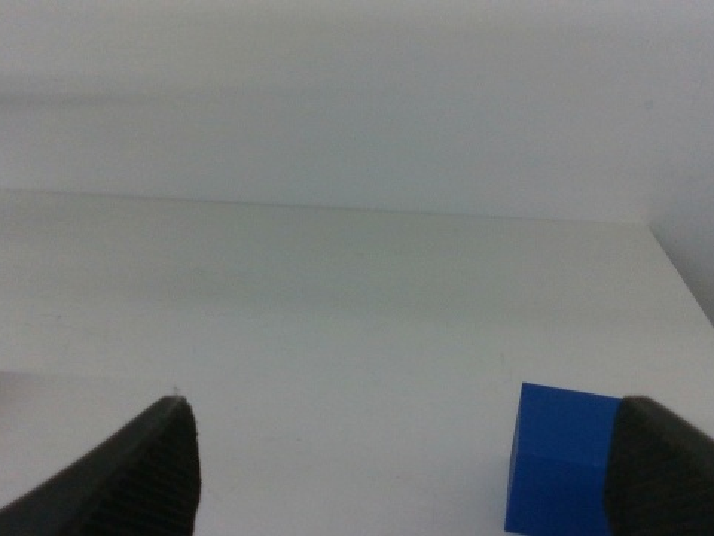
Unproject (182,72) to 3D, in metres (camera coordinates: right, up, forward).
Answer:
(-0.157, 0.175, 0.605)

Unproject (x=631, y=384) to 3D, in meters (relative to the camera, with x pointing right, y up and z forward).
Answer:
(0.169, -0.072, 0.414)

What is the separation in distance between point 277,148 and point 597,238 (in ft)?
0.997

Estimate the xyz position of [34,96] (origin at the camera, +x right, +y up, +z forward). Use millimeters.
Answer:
(-300, 160, 630)

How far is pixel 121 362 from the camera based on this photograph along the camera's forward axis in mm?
422

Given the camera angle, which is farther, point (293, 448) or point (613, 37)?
point (613, 37)

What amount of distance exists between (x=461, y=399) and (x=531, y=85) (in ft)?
1.023

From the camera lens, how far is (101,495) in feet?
0.276

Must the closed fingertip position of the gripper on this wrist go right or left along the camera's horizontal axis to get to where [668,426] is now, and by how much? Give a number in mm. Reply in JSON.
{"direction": "right", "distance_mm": 39}

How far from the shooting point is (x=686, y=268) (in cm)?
64.4

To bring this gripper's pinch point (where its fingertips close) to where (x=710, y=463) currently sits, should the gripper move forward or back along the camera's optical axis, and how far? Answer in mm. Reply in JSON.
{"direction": "back", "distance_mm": 29}

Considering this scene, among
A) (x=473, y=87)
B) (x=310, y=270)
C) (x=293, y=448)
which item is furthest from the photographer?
(x=473, y=87)

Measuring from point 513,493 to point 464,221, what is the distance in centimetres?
37.6

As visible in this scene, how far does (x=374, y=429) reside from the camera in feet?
1.221

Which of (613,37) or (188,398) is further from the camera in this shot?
(613,37)

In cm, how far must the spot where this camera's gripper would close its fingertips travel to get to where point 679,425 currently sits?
4.5

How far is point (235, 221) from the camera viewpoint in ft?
2.052

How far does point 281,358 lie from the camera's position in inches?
16.94

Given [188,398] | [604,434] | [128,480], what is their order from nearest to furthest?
[128,480]
[604,434]
[188,398]

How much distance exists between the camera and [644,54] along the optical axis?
0.561 m

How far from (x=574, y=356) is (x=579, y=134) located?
0.242 m

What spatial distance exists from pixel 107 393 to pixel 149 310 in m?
0.096

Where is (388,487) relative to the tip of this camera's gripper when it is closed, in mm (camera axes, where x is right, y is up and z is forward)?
(8, -77, 216)

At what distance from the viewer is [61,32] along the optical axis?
0.599 meters

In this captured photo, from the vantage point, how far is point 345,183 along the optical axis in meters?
0.639

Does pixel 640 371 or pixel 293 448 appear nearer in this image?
pixel 293 448

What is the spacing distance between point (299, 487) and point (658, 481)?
25.8cm
